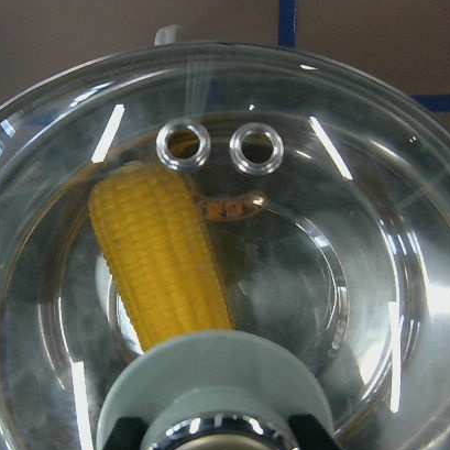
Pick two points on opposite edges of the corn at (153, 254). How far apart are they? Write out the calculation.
True size ≈ 4.9 cm
Endpoints: (109, 269), (208, 236)
Size in pixels = √((208 - 109)² + (269 - 236)²) = 104 px
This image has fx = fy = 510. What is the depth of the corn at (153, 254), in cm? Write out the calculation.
Distance from the camera = focal length · true size / size in pixels = 510 · 4.9 / 104 = 24.0 cm
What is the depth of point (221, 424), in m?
0.13
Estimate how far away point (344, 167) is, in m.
0.22
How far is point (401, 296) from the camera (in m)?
0.25
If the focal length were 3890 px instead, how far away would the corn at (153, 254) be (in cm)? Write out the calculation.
Distance from the camera = focal length · true size / size in pixels = 3890 · 4.9 / 104 = 183.3 cm
